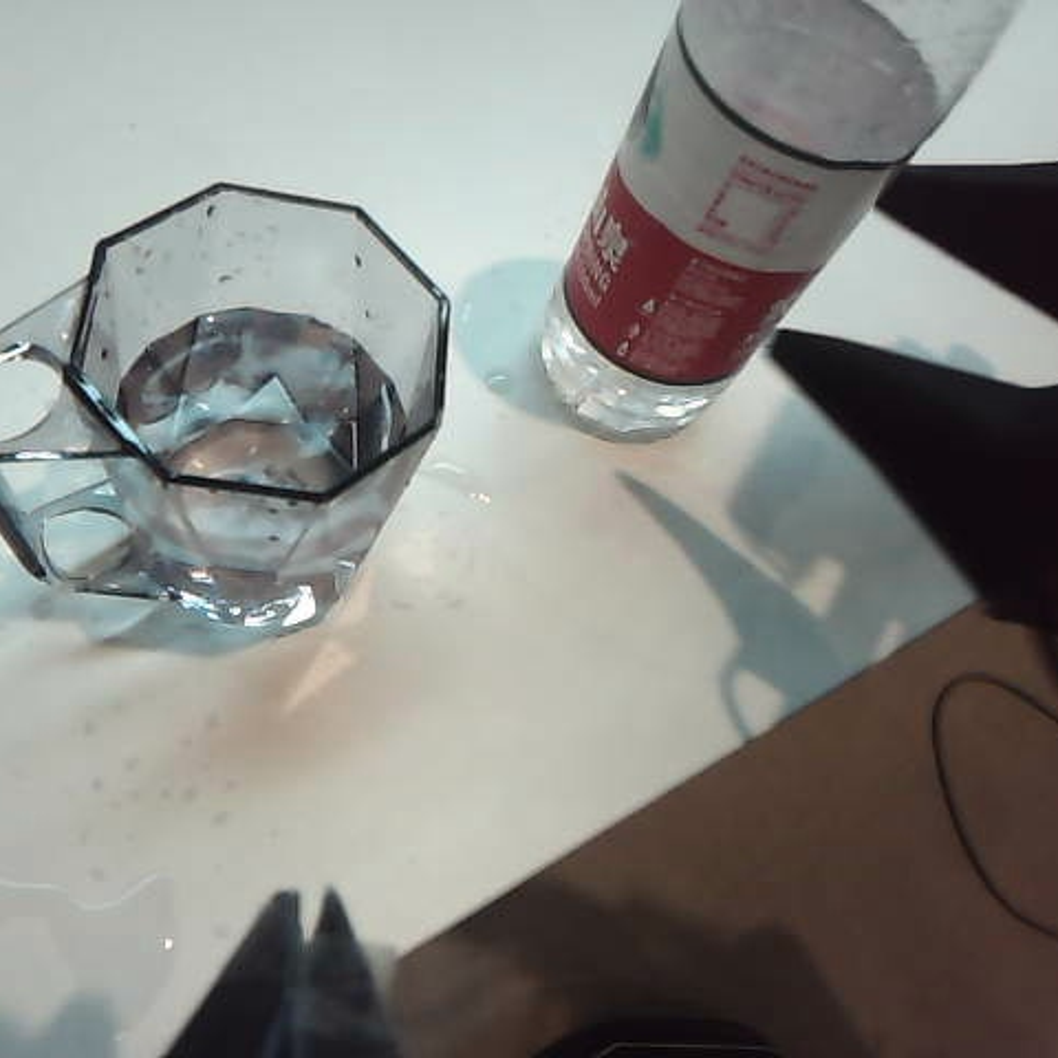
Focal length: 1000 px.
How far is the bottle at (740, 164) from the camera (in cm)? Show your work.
True size ≈ 6.2 cm
Edges: (645, 89), (840, 244)
Size in the image = √((840 − 645)² + (244 − 89)²) = 249 px
Distance from the camera = focal length × true size ÷ size in the image = 1000 × 6.2 ÷ 249 = 24.9 cm
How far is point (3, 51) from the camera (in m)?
0.37
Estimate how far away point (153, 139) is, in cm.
35.9
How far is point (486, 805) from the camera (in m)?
0.28
